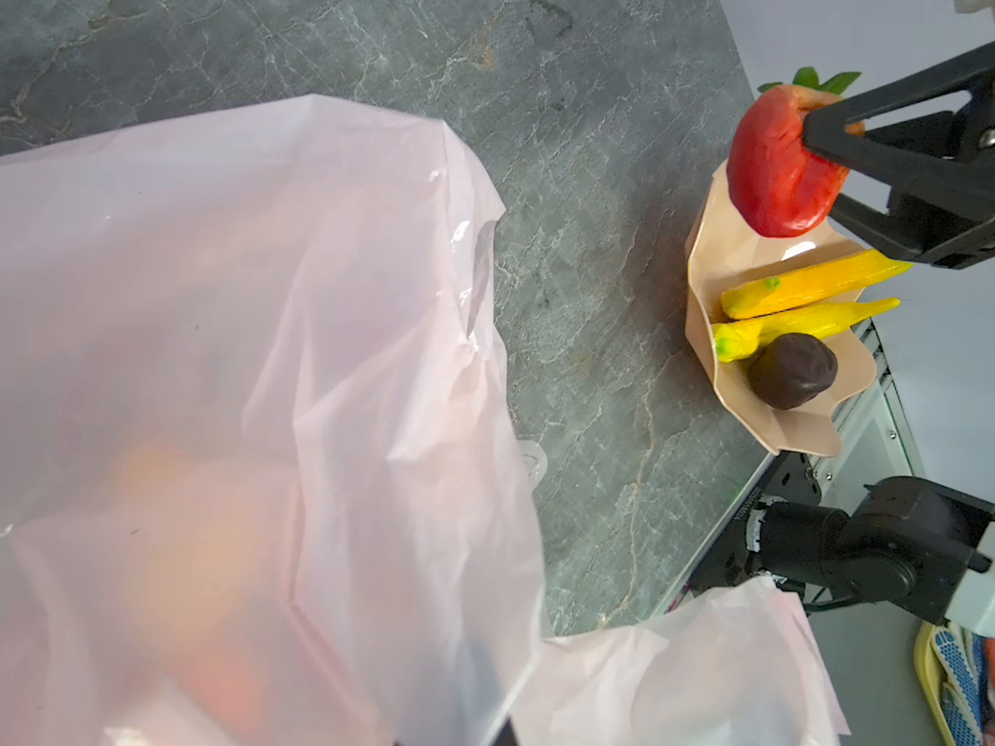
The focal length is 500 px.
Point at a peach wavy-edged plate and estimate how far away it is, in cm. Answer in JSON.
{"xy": [818, 428], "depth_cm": 43.1}
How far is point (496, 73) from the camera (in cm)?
35.5
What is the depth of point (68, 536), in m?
0.211
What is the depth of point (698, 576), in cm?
42.3
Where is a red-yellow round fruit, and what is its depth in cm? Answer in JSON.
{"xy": [779, 175], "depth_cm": 23.2}
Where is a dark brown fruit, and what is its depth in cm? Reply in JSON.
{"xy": [790, 371], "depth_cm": 41.1}
